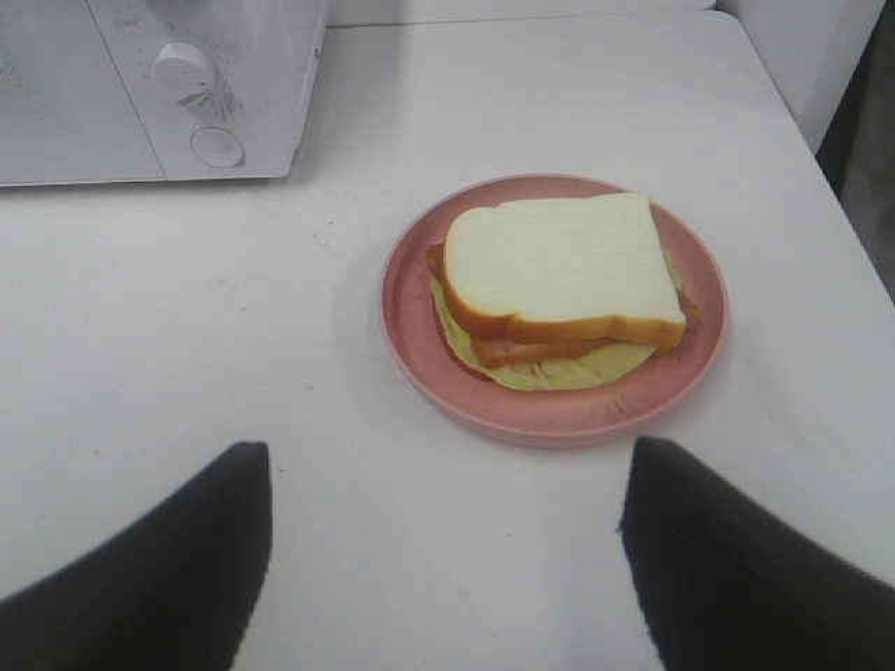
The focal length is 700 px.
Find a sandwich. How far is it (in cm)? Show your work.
Position in the image: (557, 297)
Edge pixels: (437, 314), (673, 272)
Size in the image = √((673 - 437)² + (314 - 272)²) = 240 px
Physical size ≈ 13.7 cm
Distance = focal length · physical size / size in the image = 700 · 13.7 / 240 = 40.0 cm
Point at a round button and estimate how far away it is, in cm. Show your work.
Position in the image: (216, 147)
Edge pixels: (192, 147), (242, 147)
Size in the image = 242 - 192 = 50 px
Physical size ≈ 3.6 cm
Distance = focal length · physical size / size in the image = 700 · 3.6 / 50 = 50.4 cm
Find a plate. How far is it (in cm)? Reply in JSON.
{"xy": [610, 411], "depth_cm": 39.2}
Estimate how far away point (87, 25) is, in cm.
43.3
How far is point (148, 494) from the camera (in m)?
0.384
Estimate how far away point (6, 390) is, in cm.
43.3
